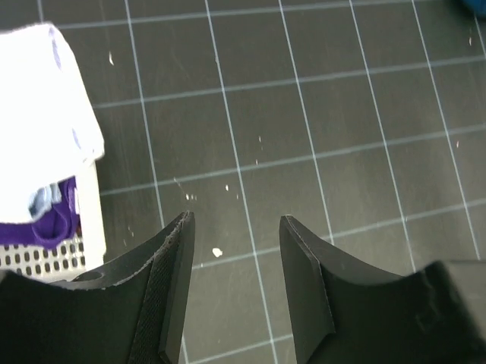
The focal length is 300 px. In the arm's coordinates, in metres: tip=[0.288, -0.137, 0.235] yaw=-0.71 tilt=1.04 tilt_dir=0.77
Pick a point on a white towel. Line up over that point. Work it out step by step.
White towel: at (51, 138)
Where the gripper would land: (212, 226)
Offset right in the picture ≈ -0.135 m
Offset up in the picture ≈ 0.067 m
Picture right, in the arm's axes = (cos(yaw), sin(yaw)) = (cos(-0.71), sin(-0.71)) = (0.758, -0.652)
Picture up, in the arm's axes = (-sin(yaw), cos(yaw)) = (0.652, 0.758)
Move = offset right × picture right + offset up × picture up = -0.135 × (0.758, -0.652) + 0.067 × (0.652, 0.758) = (-0.059, 0.139) m
Goal = tip + move = (0.288, -0.137) + (-0.059, 0.139) = (0.229, 0.002) m
Distance to move = √((-0.059)² + 0.139²) = 0.151 m
Lined up to begin with (within 0.02 m)? 0.151 ≥ 0.02, so no
